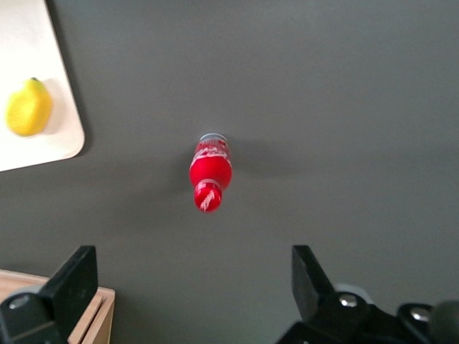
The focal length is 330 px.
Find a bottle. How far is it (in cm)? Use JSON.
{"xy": [210, 172], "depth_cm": 35.3}
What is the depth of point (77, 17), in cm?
44.8
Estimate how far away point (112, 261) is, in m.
0.533
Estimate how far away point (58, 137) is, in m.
0.483
